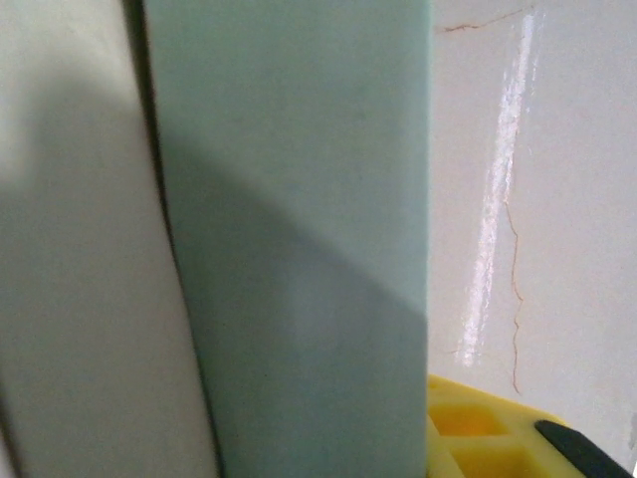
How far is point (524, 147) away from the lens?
17.2 centimetres

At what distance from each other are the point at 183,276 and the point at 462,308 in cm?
16.4

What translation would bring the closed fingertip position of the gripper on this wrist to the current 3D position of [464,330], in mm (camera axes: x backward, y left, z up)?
(-96, -69, -10)

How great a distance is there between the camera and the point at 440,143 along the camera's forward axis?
0.173 meters

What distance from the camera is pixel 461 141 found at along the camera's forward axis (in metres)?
0.172

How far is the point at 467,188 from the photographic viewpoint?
176 millimetres

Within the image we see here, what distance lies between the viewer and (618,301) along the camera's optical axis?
18.5 cm

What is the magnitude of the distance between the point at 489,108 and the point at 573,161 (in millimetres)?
45

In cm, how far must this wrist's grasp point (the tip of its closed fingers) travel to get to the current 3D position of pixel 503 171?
13.1

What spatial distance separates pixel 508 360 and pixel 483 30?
153mm

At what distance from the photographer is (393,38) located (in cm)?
4.6

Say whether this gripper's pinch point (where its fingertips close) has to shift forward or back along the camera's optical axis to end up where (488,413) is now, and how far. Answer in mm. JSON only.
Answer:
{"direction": "back", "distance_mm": 25}

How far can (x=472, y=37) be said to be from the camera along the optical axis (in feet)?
0.537

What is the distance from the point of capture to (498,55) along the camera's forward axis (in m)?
0.165

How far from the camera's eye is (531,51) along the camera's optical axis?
164mm

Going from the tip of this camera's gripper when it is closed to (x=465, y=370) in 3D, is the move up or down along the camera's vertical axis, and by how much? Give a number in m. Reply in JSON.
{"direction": "down", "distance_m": 0.031}

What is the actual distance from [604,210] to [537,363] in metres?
0.079

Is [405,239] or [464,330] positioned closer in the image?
[405,239]

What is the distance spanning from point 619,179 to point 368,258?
0.180 metres

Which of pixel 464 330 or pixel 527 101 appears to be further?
pixel 464 330

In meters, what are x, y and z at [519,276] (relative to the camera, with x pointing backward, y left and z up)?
(-0.184, -0.094, -0.018)

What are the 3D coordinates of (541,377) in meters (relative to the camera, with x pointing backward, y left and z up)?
(-0.193, -0.111, -0.070)

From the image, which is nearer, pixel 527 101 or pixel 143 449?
pixel 143 449

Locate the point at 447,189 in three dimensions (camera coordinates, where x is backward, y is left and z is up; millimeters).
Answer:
(-176, -58, 22)

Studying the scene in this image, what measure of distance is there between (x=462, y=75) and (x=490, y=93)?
14 millimetres
